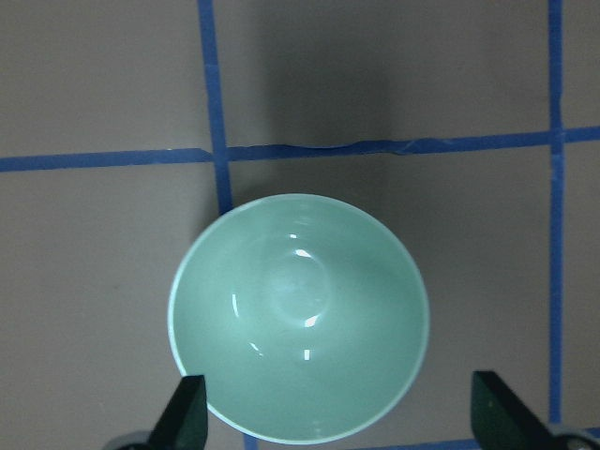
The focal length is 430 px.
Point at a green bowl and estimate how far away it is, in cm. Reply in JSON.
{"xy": [298, 307], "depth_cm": 30.7}
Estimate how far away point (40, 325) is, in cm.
31.0
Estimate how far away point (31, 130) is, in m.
0.288
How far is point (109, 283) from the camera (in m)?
0.308
